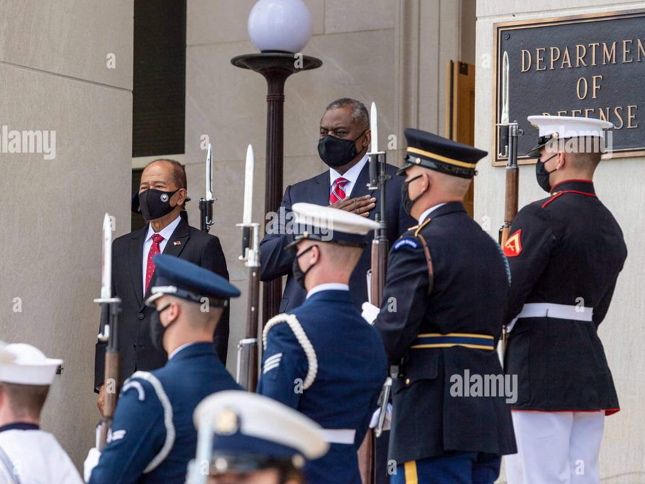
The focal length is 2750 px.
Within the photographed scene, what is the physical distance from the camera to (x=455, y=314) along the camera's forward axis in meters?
9.64

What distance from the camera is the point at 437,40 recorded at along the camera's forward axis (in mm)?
18779

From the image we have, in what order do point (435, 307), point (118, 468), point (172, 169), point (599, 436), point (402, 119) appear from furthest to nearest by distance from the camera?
point (402, 119), point (172, 169), point (599, 436), point (435, 307), point (118, 468)

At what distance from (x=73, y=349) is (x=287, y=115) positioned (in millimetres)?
5065

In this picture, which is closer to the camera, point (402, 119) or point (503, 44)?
point (503, 44)

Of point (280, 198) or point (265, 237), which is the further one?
point (280, 198)

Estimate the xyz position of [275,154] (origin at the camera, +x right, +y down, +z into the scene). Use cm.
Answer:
(-28, -52, 1653)

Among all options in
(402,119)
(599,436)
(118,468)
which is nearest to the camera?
(118,468)

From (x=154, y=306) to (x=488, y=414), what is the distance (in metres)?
1.64

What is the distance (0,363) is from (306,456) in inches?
71.4

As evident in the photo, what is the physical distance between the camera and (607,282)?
11424 mm

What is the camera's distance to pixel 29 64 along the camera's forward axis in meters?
14.4

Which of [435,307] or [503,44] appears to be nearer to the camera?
[435,307]

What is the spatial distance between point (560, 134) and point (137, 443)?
4331 millimetres

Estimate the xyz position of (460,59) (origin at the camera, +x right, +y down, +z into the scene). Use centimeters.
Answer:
(95, -126, 1887)

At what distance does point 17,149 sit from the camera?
14.2m

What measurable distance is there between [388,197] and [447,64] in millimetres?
6237

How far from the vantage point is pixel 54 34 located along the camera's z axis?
1474 cm

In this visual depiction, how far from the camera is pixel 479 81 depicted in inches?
563

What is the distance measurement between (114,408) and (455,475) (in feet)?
4.18

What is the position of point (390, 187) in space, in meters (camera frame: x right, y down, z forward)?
(0.31, -0.24, 12.42)

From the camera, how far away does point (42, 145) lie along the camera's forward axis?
47.5 ft

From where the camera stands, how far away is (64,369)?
14.8 metres
